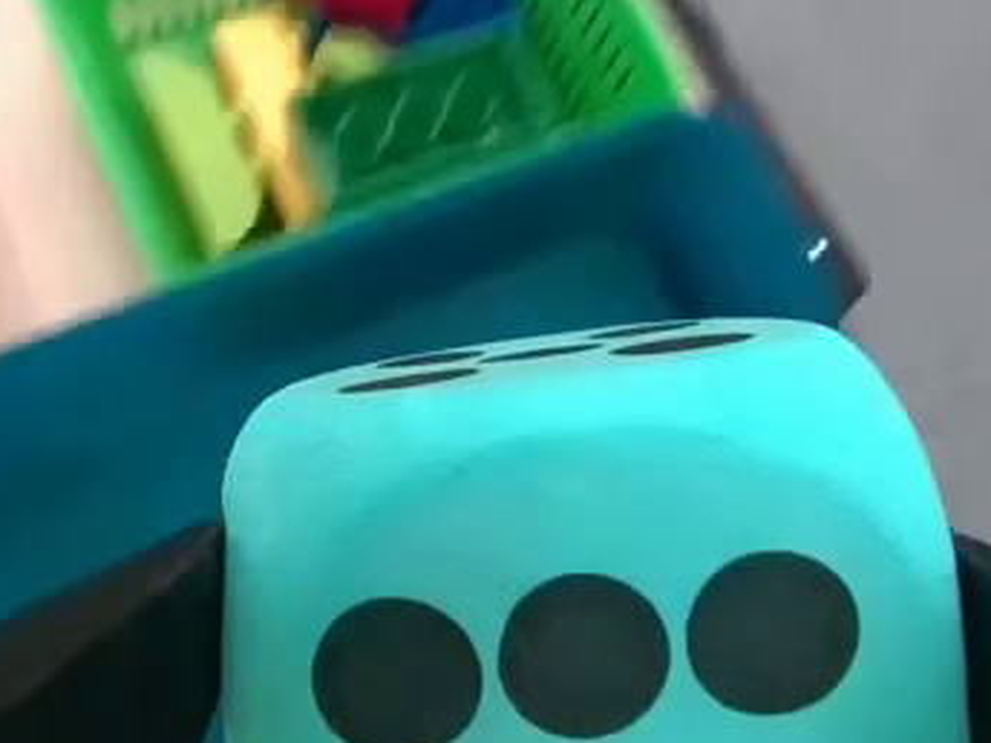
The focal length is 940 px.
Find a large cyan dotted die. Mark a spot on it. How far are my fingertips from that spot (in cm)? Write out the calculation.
Where the fingertips would meet: pixel (583, 564), depth ≈ 10.9 cm
Large cyan dotted die: pixel (597, 678), depth ≈ 9.0 cm
Ahead = object depth - fingertip depth = 9.0 - 10.9 = -1.9 cm
Right of the fingertips ≈ 0.0 cm
Down from the fingertips ≈ 0.8 cm
Straight-line distance = √(ahead² + right² + down²) = √((-1.9)² + 0.0² + 0.8²) = 2.1 cm
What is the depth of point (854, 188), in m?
1.332
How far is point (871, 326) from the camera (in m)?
1.284
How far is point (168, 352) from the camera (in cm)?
23.8
